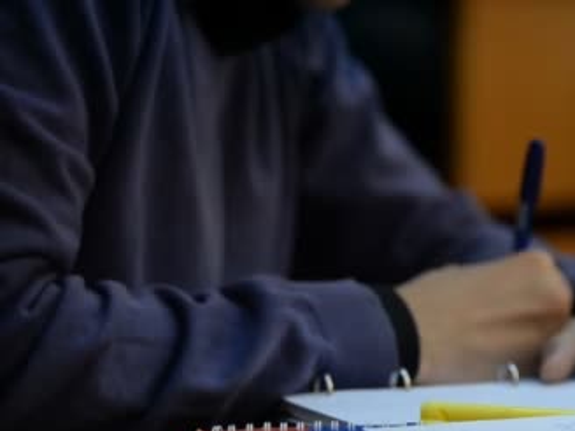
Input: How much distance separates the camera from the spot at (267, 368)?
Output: 4 feet
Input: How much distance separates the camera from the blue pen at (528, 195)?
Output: 5 feet
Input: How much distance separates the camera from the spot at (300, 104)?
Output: 5 feet
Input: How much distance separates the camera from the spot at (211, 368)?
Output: 4 feet
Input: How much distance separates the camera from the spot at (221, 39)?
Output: 5 feet
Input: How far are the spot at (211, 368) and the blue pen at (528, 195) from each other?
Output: 1 foot
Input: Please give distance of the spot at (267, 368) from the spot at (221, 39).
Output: 1 foot
